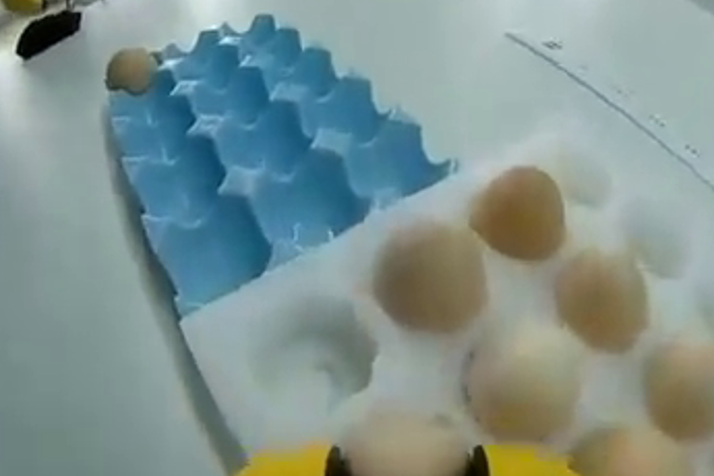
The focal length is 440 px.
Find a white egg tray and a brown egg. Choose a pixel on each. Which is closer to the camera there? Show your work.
White egg tray: at (299, 352), depth ≈ 14.6 cm
Brown egg: at (518, 218), depth ≈ 17.3 cm
Compare the depths: 14.6 < 17.3
Closer: white egg tray
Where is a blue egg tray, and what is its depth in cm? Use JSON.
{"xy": [257, 152], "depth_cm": 21.8}
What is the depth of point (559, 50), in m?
0.374
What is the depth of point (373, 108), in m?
0.241
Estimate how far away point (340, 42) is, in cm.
34.6
